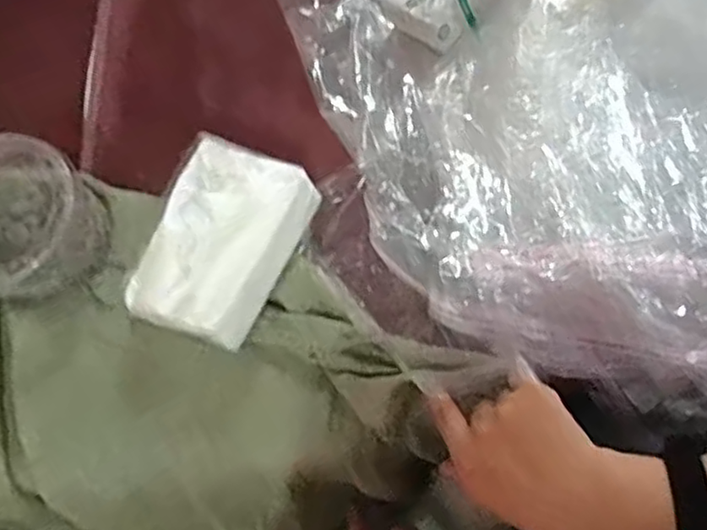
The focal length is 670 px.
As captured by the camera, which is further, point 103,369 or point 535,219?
point 103,369

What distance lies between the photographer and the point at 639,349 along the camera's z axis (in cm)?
44.8

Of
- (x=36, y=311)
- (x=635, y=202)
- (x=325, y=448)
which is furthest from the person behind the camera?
(x=36, y=311)

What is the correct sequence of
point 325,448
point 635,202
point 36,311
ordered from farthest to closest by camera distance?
point 36,311 > point 325,448 > point 635,202

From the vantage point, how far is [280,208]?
20.14 inches

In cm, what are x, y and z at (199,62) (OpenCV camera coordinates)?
(-13.0, -18.1, 62.2)

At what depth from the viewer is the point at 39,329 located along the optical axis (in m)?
0.572

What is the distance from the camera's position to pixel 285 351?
1.735ft

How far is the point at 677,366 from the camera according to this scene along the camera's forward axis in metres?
0.441

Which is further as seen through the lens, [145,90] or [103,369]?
[145,90]

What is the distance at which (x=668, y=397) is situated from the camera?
45.3 centimetres

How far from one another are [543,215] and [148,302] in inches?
10.83

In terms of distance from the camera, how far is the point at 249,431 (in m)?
0.533

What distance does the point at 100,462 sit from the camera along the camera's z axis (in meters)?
0.551

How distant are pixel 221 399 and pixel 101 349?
0.317 feet

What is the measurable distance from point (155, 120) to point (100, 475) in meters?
0.274

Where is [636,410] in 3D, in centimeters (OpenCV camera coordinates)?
(19.7, 10.2, 45.5)

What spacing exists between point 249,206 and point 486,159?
0.564 feet

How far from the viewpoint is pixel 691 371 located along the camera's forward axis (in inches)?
17.27

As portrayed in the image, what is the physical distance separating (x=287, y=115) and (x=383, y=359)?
8.87 inches

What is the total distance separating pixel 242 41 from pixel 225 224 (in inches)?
8.20

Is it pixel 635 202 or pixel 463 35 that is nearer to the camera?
pixel 635 202

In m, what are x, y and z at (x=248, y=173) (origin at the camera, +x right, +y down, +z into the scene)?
(-0.070, -0.068, 0.510)
